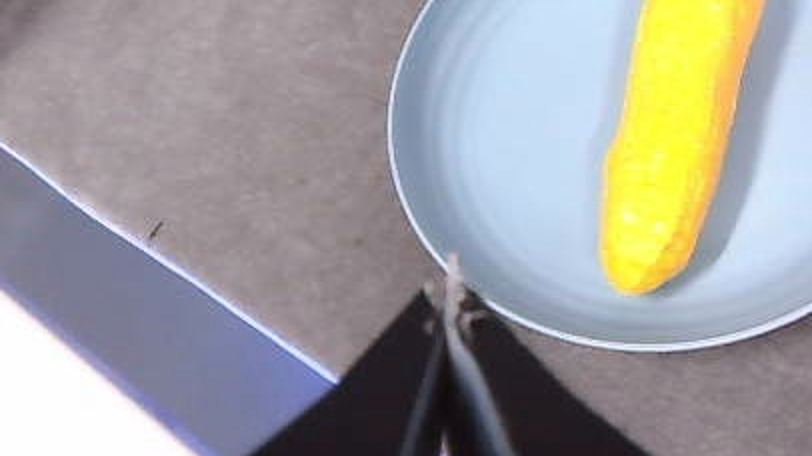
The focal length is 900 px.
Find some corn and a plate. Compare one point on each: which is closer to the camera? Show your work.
Corn: pixel (679, 115), depth ≈ 29.7 cm
Plate: pixel (493, 89), depth ≈ 36.5 cm
Depths: 29.7 < 36.5
Answer: corn
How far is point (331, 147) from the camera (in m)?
0.386
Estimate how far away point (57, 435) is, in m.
0.373
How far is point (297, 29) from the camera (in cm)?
42.7
